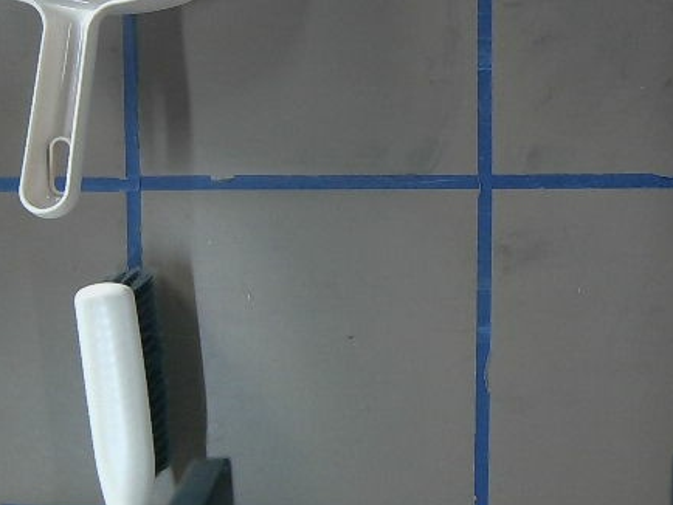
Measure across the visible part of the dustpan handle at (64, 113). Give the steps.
Physical span: about 3.3 cm
Edge pixels: (31, 110), (88, 116)
Span in the image = sqrt((88 - 31)^2 + (116 - 110)^2) = 57 px
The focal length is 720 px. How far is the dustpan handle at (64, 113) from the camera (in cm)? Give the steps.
Depth = focal length * physical span / span in the image = 720 * 3.3 / 57 = 41.7 cm
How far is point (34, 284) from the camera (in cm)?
50.5
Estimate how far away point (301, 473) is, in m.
0.511
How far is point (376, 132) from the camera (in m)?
0.494
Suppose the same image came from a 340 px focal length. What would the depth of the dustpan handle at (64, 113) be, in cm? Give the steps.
Depth = focal length * physical span / span in the image = 340 * 3.3 / 57 = 19.7 cm
